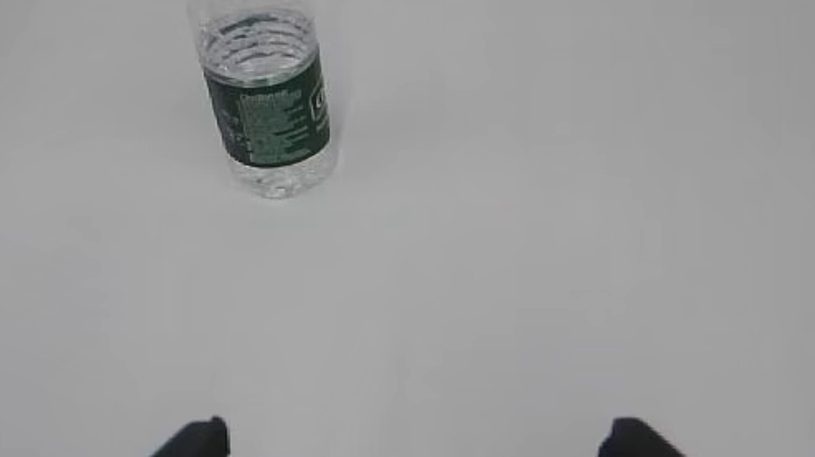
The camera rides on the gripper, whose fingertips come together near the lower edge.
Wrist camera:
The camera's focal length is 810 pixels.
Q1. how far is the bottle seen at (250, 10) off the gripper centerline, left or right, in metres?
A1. 0.07 left

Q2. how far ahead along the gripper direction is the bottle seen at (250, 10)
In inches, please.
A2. 12

